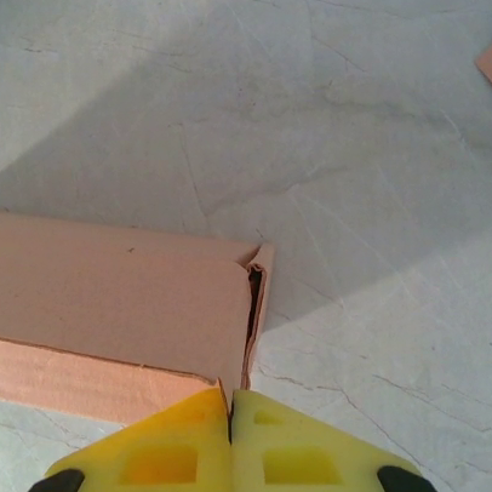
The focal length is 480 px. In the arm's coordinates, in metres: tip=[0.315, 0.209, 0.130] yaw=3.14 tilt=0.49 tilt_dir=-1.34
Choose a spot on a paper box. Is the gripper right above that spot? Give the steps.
Paper box: at (10, 331)
Going straight down, the gripper lands at: (260, 323)
Error right in the picture ≈ -0.047 m
Error up in the picture ≈ 0.016 m
Picture right, in the arm's axes = (cos(yaw), sin(yaw)) = (cos(3.14), sin(3.14)) = (-1.000, 0.002)
Picture up, in the arm's axes = (-sin(yaw), cos(yaw)) = (-0.002, -1.000)
Move = error right × picture right + error up × picture up = -0.047 × (-1.000, 0.002) + 0.016 × (-0.002, -1.000) = (0.047, -0.016) m
Target = tip + move = (0.315, 0.209) + (0.047, -0.016) = (0.362, 0.193) m
Distance to move = √(0.047² + (-0.016)²) = 0.050 m
Lined up (within 0.02 m)? 0.050 ≥ 0.02, so no
